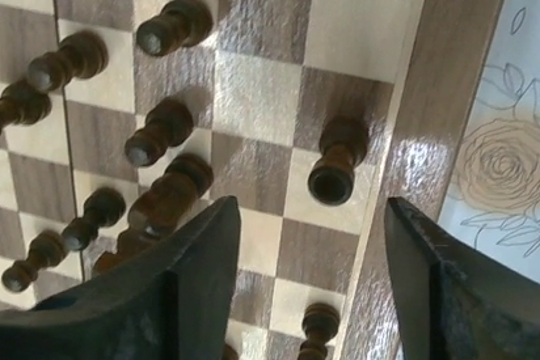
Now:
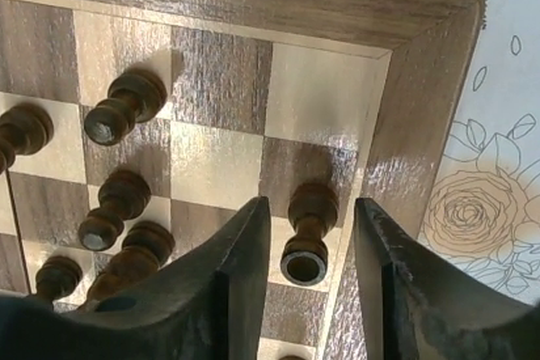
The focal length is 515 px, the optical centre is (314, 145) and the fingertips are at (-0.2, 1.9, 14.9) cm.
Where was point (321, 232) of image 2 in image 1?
[350, 159]
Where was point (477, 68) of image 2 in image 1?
[516, 9]
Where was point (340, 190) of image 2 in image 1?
[372, 123]
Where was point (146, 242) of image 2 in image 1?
[187, 171]
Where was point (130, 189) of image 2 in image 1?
[175, 116]
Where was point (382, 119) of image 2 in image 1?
[417, 49]
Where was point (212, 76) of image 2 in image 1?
[257, 4]
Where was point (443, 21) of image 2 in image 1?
out of view
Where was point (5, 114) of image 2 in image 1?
[67, 38]
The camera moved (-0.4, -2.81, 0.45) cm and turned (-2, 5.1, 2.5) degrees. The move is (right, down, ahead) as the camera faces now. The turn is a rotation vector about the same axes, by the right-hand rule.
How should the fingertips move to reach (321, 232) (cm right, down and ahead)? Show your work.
Same point in image 1: (350, 159)
Lens distortion: small
With the camera's turn undone = (350, 159) rotated by (2, -5.1, -2.5) degrees = (304, 140)
Parallax in y = 140 - 232 = -92 px
Pixels from centre = 140 - 145 = -5 px
Depth = (focal length × move down - pixels from centre × move ahead) / parallax = (515 × (-2.81) - (-5) × 0.45) / (-92) = (-1447.15 - (-2.25)) / (-92) = -1444.9 / (-92) = 15.7 cm
Right of the camera = (x - centre x) × depth / focal length = (321 - 314) × 15.7 / 515 = 0.2 cm
Down from the camera = (y - centre y) × depth / focal length = (232 - 145) × 15.7 / 515 = 2.7 cm
From the fingertips = (right, down, depth) - fingertips = (0.2, 2.7, 15.7) - (-0.2, 1.9, 14.9) = (0.4, 0.8, 0.8) cm
Would the fingertips close on that exact spot? maybe
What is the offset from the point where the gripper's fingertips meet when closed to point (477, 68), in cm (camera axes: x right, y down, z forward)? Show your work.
Same point in image 1: (516, 9)
Lens distortion: small
With the camera's turn undone = (516, 9) rotated by (2, -5.1, -2.5) degrees = (460, -14)
Parallax in y = -14 - 68 = -82 px
Pixels from centre = -14 - 145 = -159 px
Depth = (focal length × move down - pixels from centre × move ahead) / parallax = (515 × (-2.81) - (-159) × 0.45) / (-82) = (-1447.15 - (-71.55)) / (-82) = -1375.6 / (-82) = 16.8 cm
Right of the camera = (x - centre x) × depth / focal length = (477 - 314) × 16.8 / 515 = 5.3 cm
Down from the camera = (y - centre y) × depth / focal length = (68 - 145) × 16.8 / 515 = -2.5 cm
From the fingertips = (right, down, depth) - fingertips = (5.3, -2.5, 16.8) - (-0.2, 1.9, 14.9) = (5.5, -4.4, 1.9) cm
Would the fingertips close on that exact spot? no
